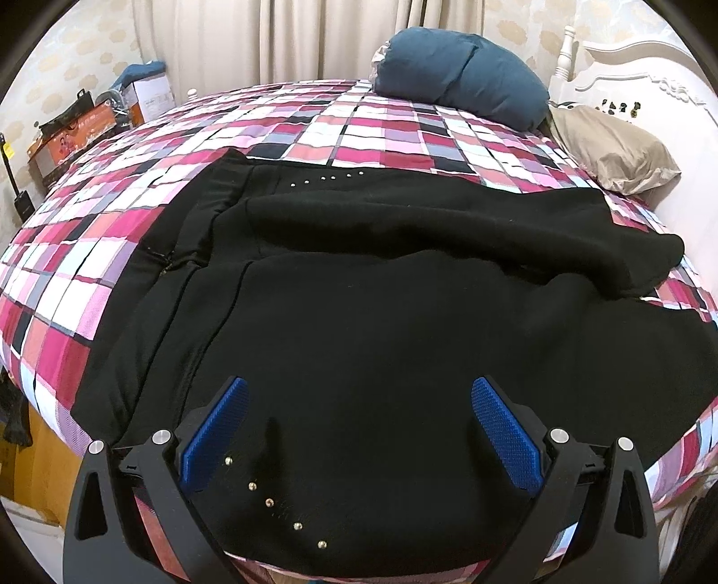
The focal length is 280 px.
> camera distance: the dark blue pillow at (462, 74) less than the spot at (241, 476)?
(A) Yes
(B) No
(B) No
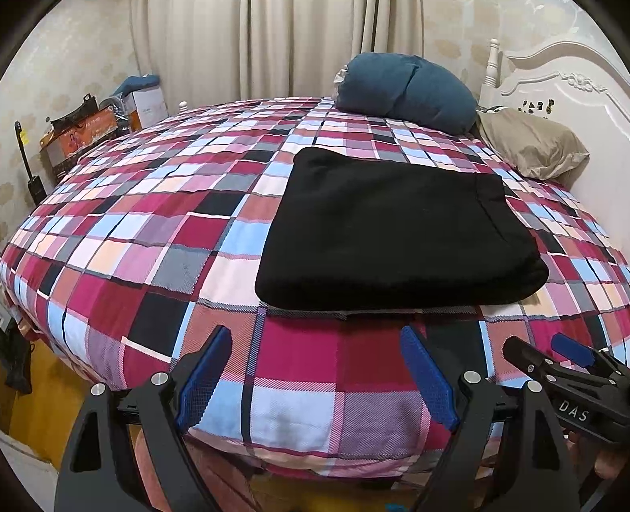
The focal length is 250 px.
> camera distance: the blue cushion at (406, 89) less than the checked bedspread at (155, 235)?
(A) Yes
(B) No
(B) No
